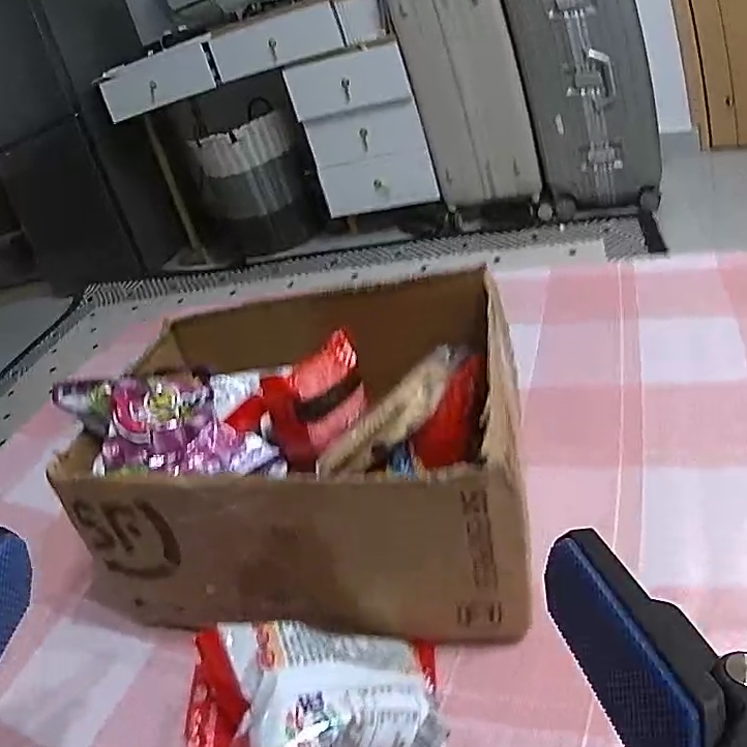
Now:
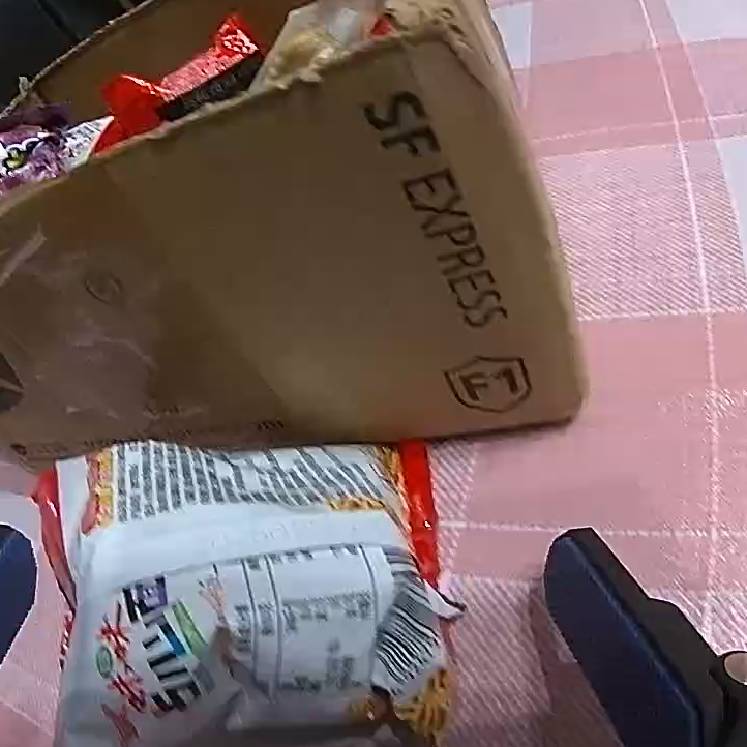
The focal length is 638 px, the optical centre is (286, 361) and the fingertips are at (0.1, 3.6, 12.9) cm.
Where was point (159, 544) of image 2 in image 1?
[316, 677]
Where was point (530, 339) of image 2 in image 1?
[507, 597]
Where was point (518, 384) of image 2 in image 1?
[495, 617]
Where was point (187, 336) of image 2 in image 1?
[319, 568]
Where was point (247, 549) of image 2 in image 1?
[362, 684]
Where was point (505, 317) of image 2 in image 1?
[496, 586]
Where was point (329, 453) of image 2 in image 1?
[384, 642]
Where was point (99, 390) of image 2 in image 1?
[239, 583]
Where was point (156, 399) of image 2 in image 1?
[279, 595]
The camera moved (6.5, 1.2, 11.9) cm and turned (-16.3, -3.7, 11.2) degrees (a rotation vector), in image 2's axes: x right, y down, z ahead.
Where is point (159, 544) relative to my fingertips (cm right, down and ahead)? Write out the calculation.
In image 1: (316, 677)
Lens distortion: too large to triangulate
Estimated depth ≈ 11.5 cm
Right of the camera ≈ -2.4 cm
Down from the camera ≈ 3.5 cm
From the fingertips = (right, down, depth) - fingertips = (-2.4, 3.5, 11.5) - (0.1, 3.6, 12.9) = (-2.5, -0.1, -1.4) cm
Would the fingertips close on that exact spot? maybe
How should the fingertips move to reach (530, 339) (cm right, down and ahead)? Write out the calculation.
In image 1: (507, 597)
Lens distortion: too large to triangulate
Estimated depth ≈ 13.1 cm
Right of the camera ≈ 5.3 cm
Down from the camera ≈ -0.5 cm
From the fingertips = (right, down, depth) - fingertips = (5.3, -0.5, 13.1) - (0.1, 3.6, 12.9) = (5.2, -4.1, 0.2) cm
Would the fingertips close on that exact spot? no
